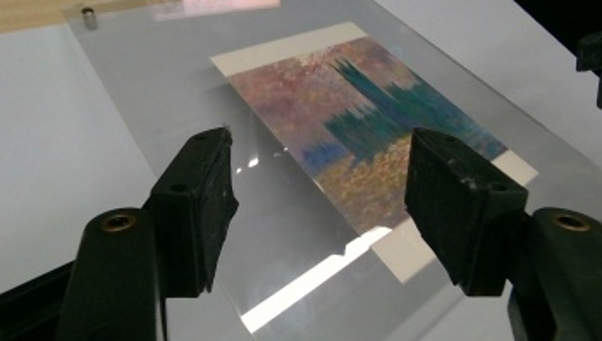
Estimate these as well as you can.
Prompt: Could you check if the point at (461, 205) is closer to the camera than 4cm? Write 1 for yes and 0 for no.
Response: 0

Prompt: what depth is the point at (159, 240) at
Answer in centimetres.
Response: 7.7cm.

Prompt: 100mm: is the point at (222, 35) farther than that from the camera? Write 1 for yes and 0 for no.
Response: 1

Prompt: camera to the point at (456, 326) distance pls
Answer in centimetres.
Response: 22.9cm.

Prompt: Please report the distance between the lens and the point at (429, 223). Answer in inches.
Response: 3.9in.

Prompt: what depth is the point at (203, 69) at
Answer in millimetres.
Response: 269mm.

